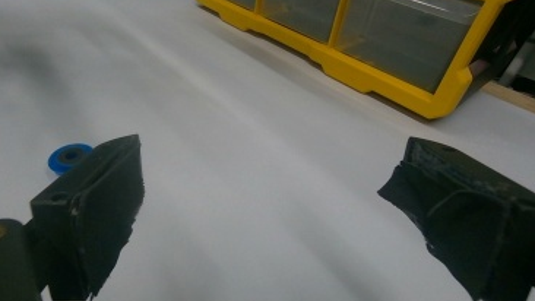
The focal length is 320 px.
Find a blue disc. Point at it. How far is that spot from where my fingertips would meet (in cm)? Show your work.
Where the fingertips would meet: at (262, 154), depth ~ 11.2 cm
Blue disc: at (69, 154), depth ~ 21.4 cm
Forward = object depth - fingertip depth = 21.4 - 11.2 = 10.2 cm
Right of the fingertips ~ -12.3 cm
Down from the fingertips ~ 0.6 cm
Total distance = sqrt(forward**2 + right**2 + down**2) = sqrt(10.2**2 + (-12.3)**2 + 0.6**2) = 16.0 cm
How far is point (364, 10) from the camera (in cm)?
30.7
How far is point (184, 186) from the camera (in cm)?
20.9
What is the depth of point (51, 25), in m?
0.40
